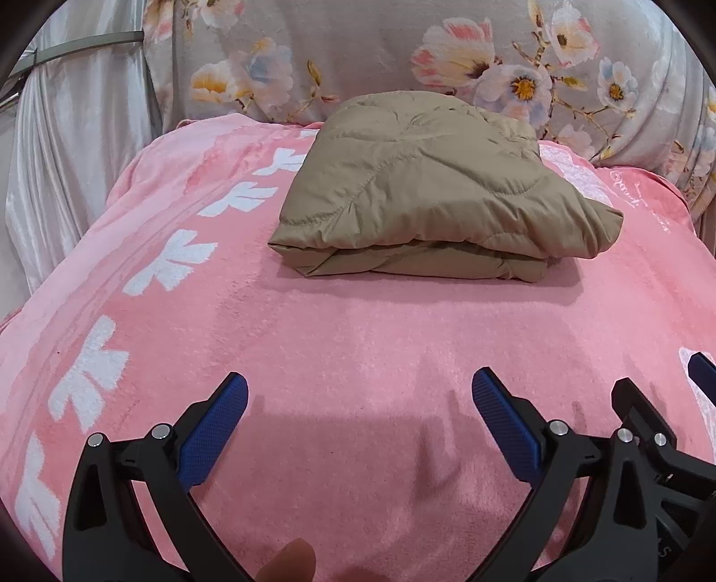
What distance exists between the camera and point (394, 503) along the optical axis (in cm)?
9.6

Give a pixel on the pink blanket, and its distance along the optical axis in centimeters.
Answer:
(358, 340), 16.9 centimeters

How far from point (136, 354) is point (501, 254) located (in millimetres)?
288

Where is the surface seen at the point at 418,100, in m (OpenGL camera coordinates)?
(0.077, 0.240, -0.283)

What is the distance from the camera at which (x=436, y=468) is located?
0.352ft

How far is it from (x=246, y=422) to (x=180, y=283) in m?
0.157

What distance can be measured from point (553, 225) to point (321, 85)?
600mm

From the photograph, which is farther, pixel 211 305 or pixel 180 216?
pixel 180 216

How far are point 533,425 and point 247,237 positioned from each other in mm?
286

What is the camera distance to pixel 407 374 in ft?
0.488

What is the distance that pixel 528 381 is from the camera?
0.443ft

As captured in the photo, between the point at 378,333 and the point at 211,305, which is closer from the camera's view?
the point at 378,333

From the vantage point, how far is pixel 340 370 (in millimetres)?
153

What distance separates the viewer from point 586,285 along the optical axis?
0.627 feet

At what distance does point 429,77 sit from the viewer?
1.440 ft

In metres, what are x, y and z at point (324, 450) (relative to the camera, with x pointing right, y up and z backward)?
(-0.016, -0.078, -0.118)

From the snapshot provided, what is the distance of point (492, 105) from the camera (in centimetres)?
47.0

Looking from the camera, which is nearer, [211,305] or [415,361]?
[415,361]
